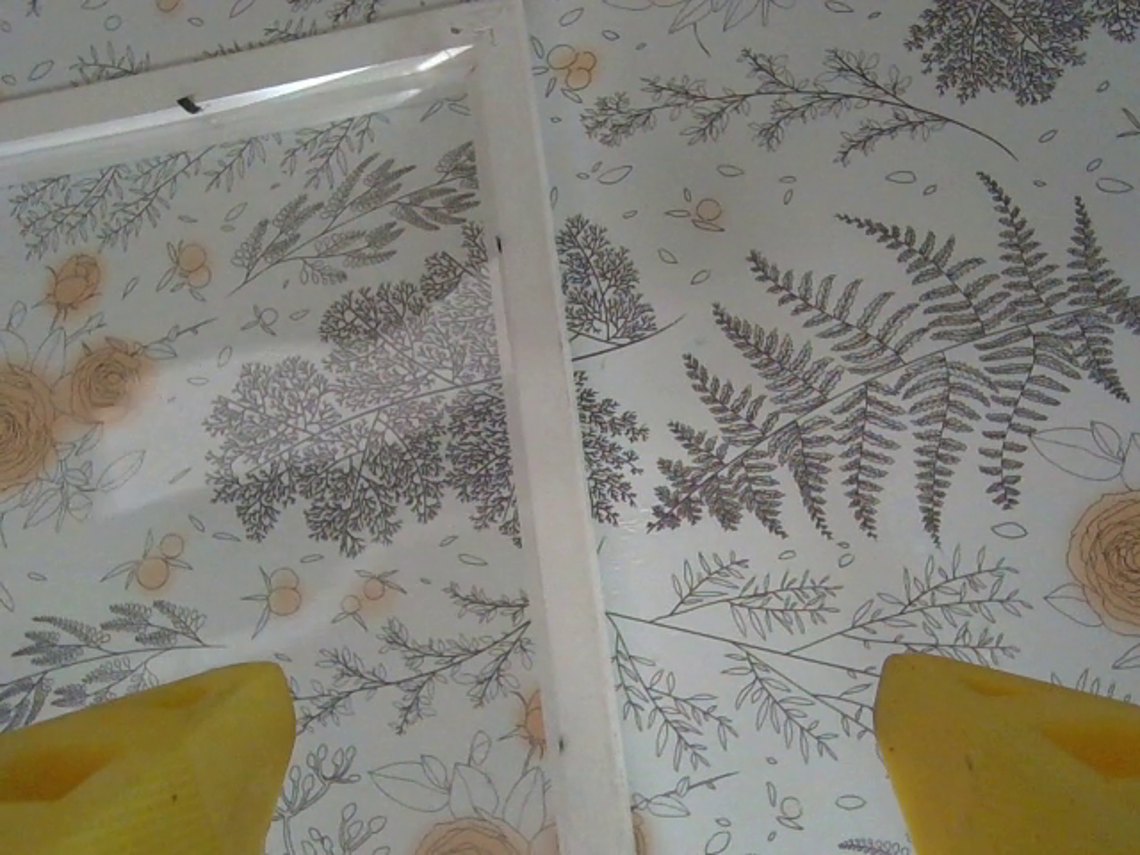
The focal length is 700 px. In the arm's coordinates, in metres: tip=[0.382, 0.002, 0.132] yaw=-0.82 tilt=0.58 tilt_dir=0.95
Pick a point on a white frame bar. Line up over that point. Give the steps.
White frame bar: at (73, 129)
Going straight down, the gripper lands at: (631, 596)
Error right in the picture ≈ -0.195 m
Error up in the picture ≈ 0.166 m
Picture right, in the arm's axes = (cos(yaw), sin(yaw)) = (cos(-0.82), sin(-0.82)) = (0.682, -0.731)
Picture up, in the arm's axes = (-sin(yaw), cos(yaw)) = (0.731, 0.682)
Move = error right × picture right + error up × picture up = -0.195 × (0.682, -0.731) + 0.166 × (0.731, 0.682) = (-0.012, 0.256) m
New position = tip + move = (0.382, 0.002) + (-0.012, 0.256) = (0.370, 0.258) m
Length of the move = √((-0.012)² + 0.256²) = 0.256 m
Lined up before the move (within 0.02 m)? 0.256 ≥ 0.02, so no
